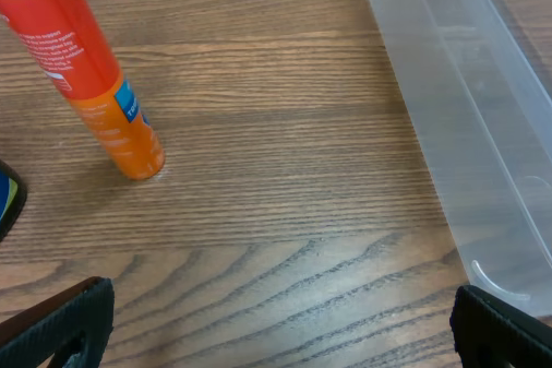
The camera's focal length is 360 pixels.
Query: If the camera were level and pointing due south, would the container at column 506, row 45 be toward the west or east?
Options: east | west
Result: west
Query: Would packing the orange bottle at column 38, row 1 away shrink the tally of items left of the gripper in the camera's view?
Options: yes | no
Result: yes
